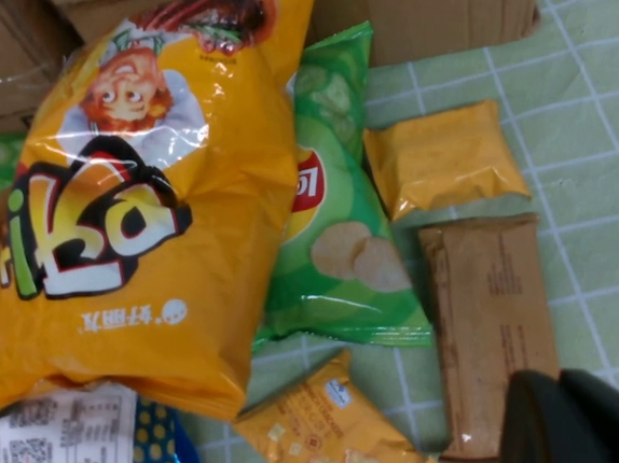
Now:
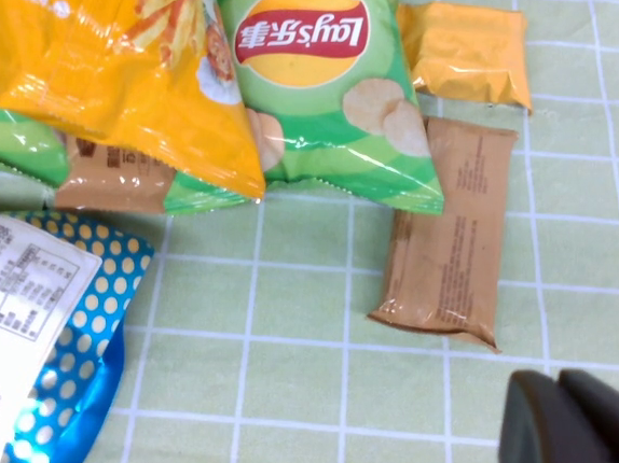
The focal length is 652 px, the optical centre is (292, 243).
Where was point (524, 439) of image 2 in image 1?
on the gripper
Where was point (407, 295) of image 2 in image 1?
[472, 426]
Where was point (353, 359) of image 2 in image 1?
out of view
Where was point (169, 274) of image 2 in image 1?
[238, 460]
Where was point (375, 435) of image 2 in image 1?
out of view
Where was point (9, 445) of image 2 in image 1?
out of view
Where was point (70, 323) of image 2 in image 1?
out of view
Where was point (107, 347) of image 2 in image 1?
out of view
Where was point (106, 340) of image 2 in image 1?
out of view
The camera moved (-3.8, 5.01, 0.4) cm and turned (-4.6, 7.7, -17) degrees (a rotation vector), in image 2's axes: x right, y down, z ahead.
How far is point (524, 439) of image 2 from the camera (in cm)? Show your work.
Match in image 1: it moves with the camera, so can't triangulate
Depth by eye ≈ 10.5 cm
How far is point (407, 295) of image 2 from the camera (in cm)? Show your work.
Match in image 1: (472, 426)
Lens distortion: small
With the camera's turn undone = (472, 426) rotated by (4.6, -7.7, 17) degrees = (328, 398)
Shift in y = 398 - 295 = 103 px
Pixels from centre = 398 - 243 = 155 px
Depth = (focal length × move down - pixels from centre × move ahead) / shift = (652 × 5.01 - 155 × 0.4) / 103 = (3266.52 - 62) / 103 = 3204.52 / 103 = 31.1 cm
